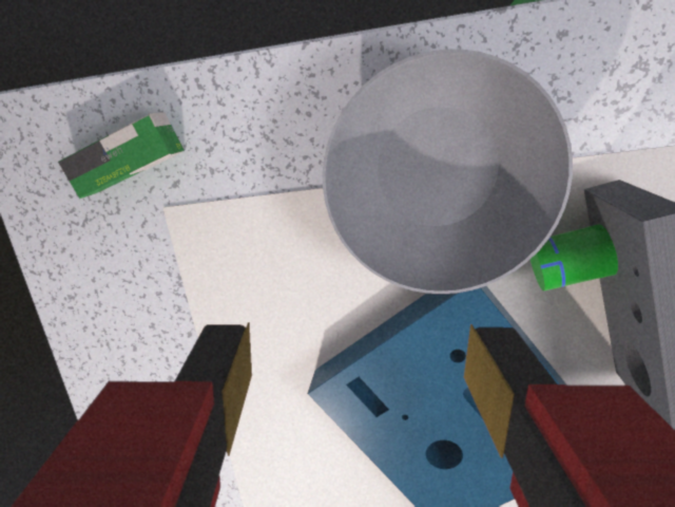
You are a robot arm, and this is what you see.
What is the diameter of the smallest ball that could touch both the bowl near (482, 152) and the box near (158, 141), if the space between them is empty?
119 mm
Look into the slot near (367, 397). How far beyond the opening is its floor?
13 mm
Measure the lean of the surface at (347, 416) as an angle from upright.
90°
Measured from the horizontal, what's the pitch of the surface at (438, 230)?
39°
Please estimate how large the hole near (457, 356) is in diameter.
11 mm
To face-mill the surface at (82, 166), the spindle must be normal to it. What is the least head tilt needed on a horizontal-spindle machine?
90°
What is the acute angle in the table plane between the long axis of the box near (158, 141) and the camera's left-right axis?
24°
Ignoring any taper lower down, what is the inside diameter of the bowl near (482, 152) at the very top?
139 mm
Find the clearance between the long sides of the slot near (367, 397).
13 mm
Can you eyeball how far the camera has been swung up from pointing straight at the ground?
21°
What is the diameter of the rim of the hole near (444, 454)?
29 mm
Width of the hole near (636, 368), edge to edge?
36 mm
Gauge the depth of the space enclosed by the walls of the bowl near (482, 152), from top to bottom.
48 mm
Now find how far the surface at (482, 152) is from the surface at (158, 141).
223 mm
